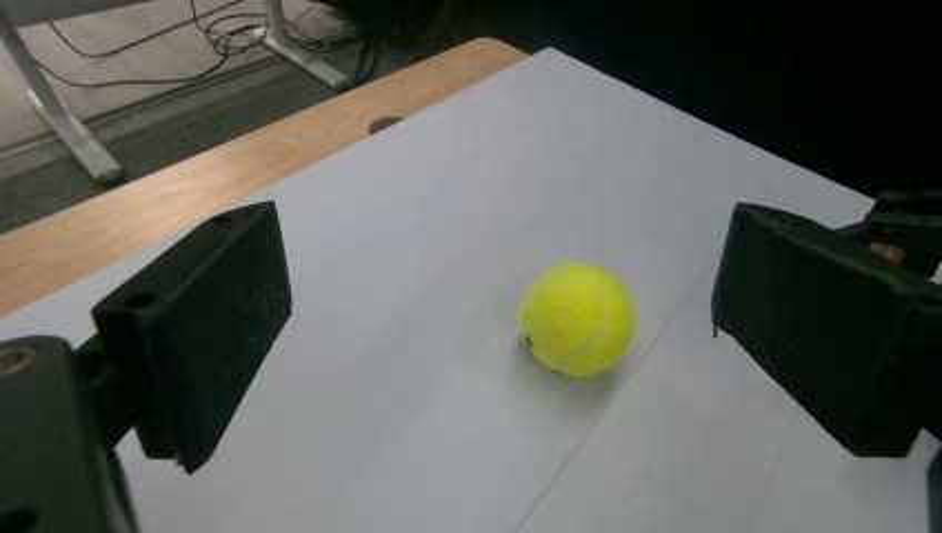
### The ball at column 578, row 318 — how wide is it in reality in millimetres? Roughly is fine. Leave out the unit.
64

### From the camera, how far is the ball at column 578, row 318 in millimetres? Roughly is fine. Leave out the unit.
260

